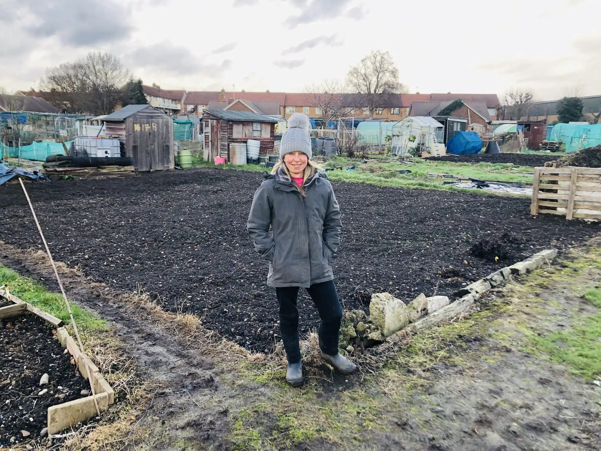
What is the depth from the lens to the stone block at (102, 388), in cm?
284.0
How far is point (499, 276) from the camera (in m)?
5.03
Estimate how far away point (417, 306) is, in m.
4.03
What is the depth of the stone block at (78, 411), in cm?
257.6
